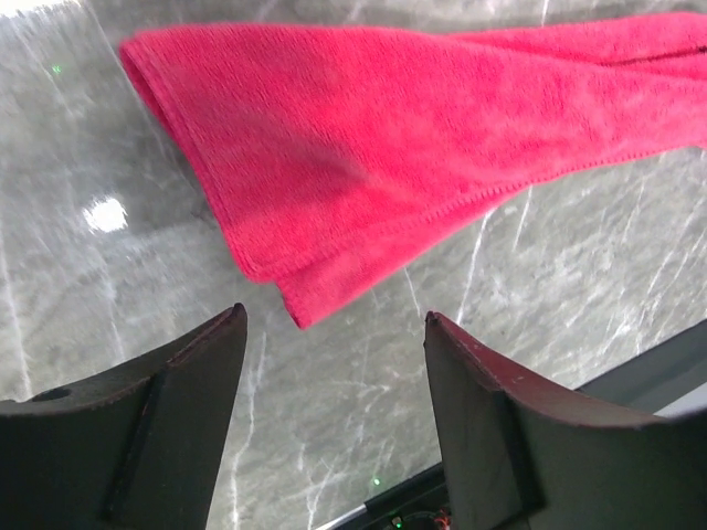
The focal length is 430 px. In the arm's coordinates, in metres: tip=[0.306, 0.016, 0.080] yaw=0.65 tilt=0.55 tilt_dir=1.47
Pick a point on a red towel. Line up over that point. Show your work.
Red towel: at (343, 148)
Going straight down, the gripper lands at: (288, 247)
Error right in the image ≈ 0.025 m
Error up in the image ≈ 0.045 m
Image right, in the arm's axes = (cos(yaw), sin(yaw)) = (cos(0.65), sin(0.65)) = (0.796, 0.605)
Image up, in the arm's axes = (-sin(yaw), cos(yaw)) = (-0.605, 0.796)
Move = error right * image right + error up * image up = 0.025 * (0.796, 0.605) + 0.045 * (-0.605, 0.796) = (-0.007, 0.051) m
New position = tip + move = (0.306, 0.016) + (-0.007, 0.051) = (0.299, 0.067) m
Distance to move = sqrt((-0.007)^2 + 0.051^2) = 0.051 m
Lined up already (within 0.02 m)? 0.051 >= 0.02, so no
